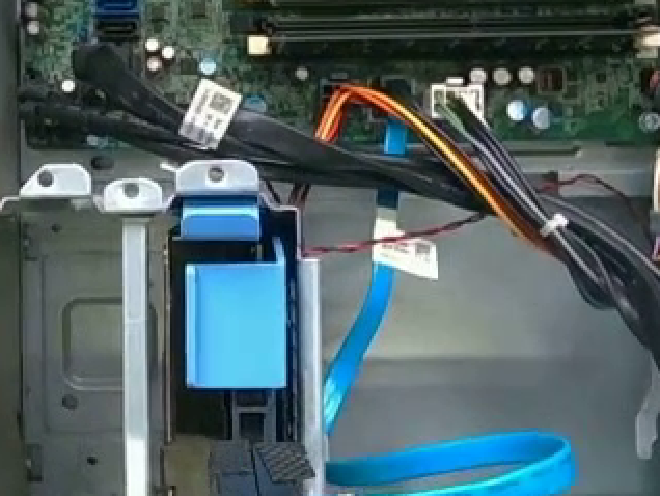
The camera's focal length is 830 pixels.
1. Hey, which is nearer the camera, the disk at (231, 316) or the spot at (283, 88)?
The disk at (231, 316)
2. At what distance from the camera does the spot at (445, 98) appear? Measure in cm. No need to be exact.
29 cm
3. What depth would a depth sensor at the camera report for the spot at (55, 494)? Measure in cm. No need to be exact.
32 cm
4. Next: the spot at (179, 393) or the spot at (607, 142), which is closer to the camera?
The spot at (179, 393)
5. How far into the scene is the spot at (461, 337), counting from the camera? Measure in cm. No need to be exact.
35 cm
